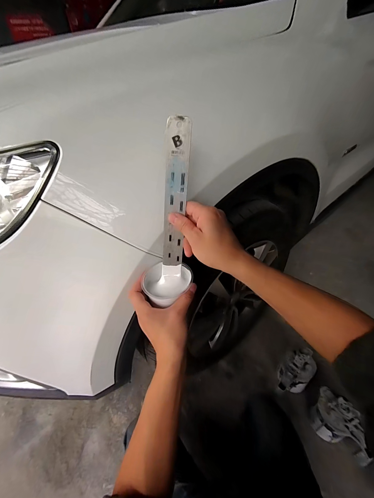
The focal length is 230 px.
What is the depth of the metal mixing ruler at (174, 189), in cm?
34.1
